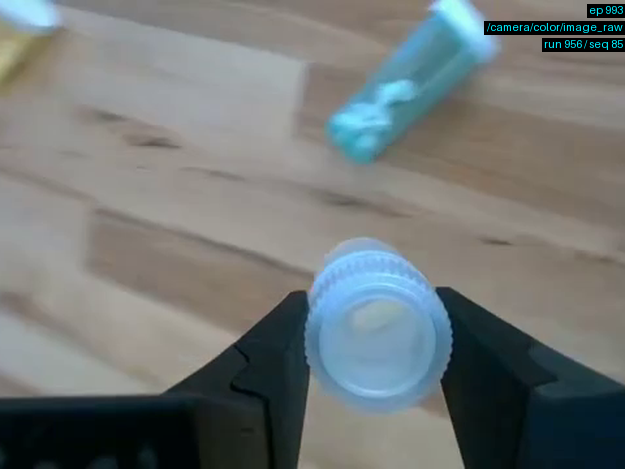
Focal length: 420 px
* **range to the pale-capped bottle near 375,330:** 4 in.
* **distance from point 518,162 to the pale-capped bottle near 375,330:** 4 in.
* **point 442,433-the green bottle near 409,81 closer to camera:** The green bottle near 409,81.
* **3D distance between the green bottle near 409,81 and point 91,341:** 9 in.
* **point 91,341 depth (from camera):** 10 in.
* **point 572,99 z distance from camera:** 6 in.
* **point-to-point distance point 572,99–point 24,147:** 11 in.
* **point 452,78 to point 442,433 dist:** 6 in.
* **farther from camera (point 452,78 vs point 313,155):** Point 313,155.
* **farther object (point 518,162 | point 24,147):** Point 24,147.
